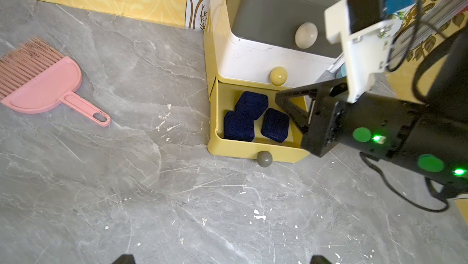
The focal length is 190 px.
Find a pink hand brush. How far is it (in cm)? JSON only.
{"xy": [33, 79], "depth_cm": 30.6}
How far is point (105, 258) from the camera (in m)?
0.252
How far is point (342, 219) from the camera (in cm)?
38.1
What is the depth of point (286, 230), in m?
0.338
